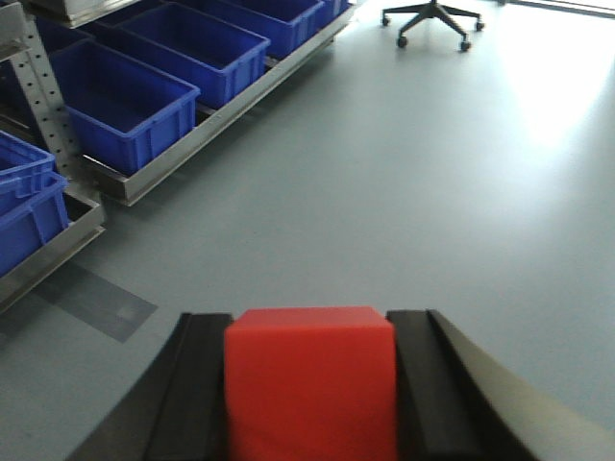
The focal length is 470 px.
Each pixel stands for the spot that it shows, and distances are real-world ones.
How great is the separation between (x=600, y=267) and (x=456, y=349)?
5.200 ft

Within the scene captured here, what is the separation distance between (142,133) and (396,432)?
4.526ft

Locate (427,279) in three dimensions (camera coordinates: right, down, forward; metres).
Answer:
(0.347, 0.193, 1.398)

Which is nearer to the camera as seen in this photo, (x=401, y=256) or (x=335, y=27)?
(x=401, y=256)

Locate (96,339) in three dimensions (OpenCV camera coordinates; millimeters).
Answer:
(-554, 328, 1248)

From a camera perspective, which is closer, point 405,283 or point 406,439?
point 406,439

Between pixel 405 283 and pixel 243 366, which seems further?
pixel 405 283

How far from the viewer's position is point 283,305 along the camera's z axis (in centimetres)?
132.5

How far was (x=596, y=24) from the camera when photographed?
3.029 metres

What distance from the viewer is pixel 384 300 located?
4.397 ft

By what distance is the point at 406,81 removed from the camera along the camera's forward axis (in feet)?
7.920

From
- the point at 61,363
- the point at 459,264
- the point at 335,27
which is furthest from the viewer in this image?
the point at 335,27

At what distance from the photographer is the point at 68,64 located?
64.31 inches

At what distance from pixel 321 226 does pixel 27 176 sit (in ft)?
2.789

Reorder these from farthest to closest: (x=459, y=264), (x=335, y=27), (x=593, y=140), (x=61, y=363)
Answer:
(x=335, y=27)
(x=593, y=140)
(x=459, y=264)
(x=61, y=363)

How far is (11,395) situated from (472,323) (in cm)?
116.1

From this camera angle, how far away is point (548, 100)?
2.248 meters

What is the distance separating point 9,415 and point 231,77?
1.198 m

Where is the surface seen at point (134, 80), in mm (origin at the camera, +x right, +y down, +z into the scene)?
(-595, -457, 1627)

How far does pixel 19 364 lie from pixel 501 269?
133.4 cm

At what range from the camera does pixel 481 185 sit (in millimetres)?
1745

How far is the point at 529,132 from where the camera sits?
2031 mm

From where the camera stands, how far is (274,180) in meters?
1.780
